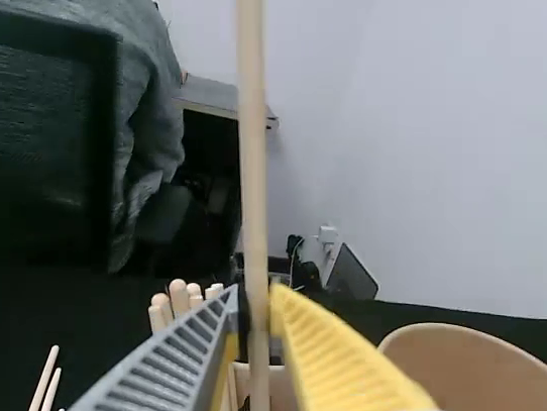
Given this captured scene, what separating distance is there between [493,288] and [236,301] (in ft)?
2.899

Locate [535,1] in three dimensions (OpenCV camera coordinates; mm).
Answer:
(486, -378, 858)

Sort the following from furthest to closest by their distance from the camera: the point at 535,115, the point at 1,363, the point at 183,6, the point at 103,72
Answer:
the point at 183,6 → the point at 535,115 → the point at 103,72 → the point at 1,363

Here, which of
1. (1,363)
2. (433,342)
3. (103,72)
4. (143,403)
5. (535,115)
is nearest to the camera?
(143,403)

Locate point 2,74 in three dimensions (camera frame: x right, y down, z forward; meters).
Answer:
(-0.265, -0.128, 0.453)

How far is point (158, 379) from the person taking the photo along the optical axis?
0.088 meters

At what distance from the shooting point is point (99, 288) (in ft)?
1.508

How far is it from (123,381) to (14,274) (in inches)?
16.76

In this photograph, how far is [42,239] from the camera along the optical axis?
1.833ft

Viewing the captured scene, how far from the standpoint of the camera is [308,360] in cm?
9.7

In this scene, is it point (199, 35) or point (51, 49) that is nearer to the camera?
point (51, 49)

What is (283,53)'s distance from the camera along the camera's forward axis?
159.2 cm

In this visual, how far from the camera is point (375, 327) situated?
0.507 m

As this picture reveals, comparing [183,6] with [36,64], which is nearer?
[36,64]

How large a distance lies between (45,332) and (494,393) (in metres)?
0.347

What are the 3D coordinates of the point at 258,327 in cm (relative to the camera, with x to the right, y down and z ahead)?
(-0.4, 3.4, 12.9)

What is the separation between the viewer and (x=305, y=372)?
9.3 cm

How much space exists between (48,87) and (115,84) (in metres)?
0.065

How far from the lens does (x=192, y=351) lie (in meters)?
0.096

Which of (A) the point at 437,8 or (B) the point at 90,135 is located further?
(A) the point at 437,8

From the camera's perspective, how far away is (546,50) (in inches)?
32.42

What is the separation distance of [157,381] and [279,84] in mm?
1605

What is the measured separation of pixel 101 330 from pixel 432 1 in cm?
109.5
